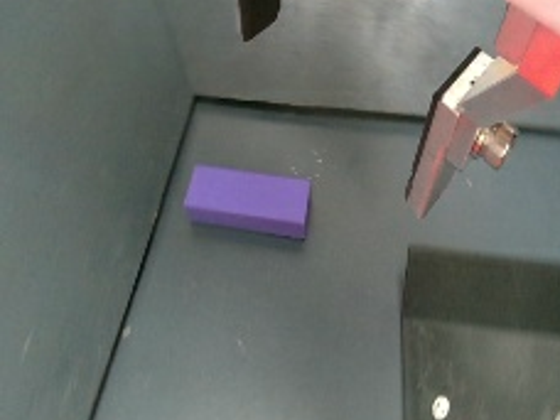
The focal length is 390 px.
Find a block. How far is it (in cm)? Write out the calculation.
Location: (219, 197)
Edges: (188, 193), (308, 209)
Size in pixels = √((308 - 188)² + (209 - 193)²) = 121 px
Real size ≈ 9.9 cm
Distance from the camera = focal length · real size / size in pixels = 390 · 9.9 / 121 = 31.9 cm
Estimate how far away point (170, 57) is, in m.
0.371
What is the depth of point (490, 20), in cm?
34.7
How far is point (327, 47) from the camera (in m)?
0.364
